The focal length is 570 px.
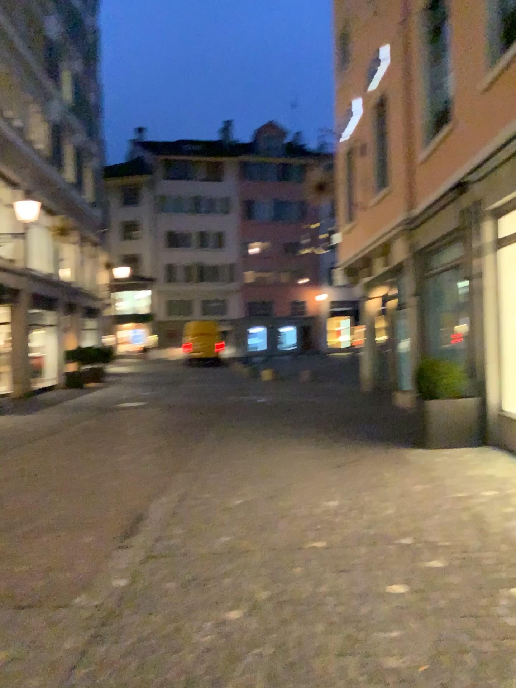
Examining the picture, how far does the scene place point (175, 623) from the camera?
2.77 metres

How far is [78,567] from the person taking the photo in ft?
11.5

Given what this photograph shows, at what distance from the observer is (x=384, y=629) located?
8.48ft

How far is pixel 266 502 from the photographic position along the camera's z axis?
4.62 m

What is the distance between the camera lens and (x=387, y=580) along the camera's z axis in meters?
3.08

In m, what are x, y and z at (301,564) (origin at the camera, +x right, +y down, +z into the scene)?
(0.26, 1.34, 3.35)

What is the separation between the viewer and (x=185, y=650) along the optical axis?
255 cm

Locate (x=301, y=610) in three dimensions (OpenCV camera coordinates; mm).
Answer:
(217, 1348, 2807)

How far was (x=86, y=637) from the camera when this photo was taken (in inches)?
106

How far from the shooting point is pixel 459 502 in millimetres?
4477

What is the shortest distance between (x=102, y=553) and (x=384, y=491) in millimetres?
2345

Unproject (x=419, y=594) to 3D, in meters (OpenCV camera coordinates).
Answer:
(0.83, 1.32, 2.92)

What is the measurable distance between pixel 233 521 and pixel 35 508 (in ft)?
5.55

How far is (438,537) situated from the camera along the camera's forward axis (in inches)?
147
